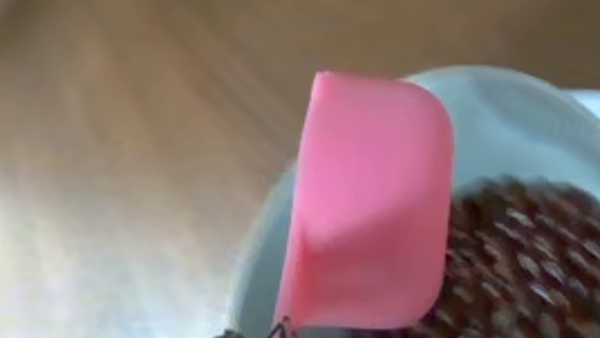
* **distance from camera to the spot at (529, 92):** 17.3 cm.
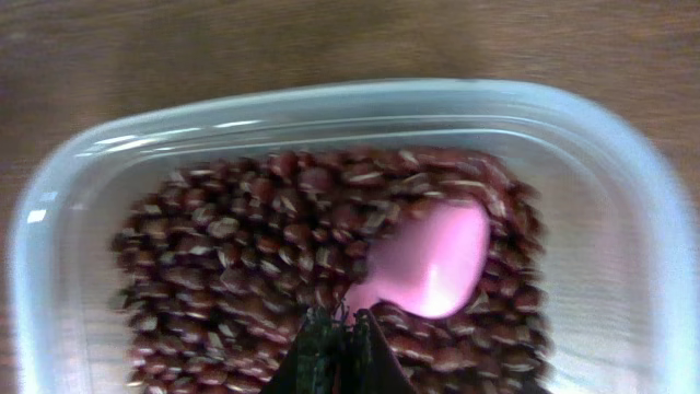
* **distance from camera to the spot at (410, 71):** 14.6 cm.
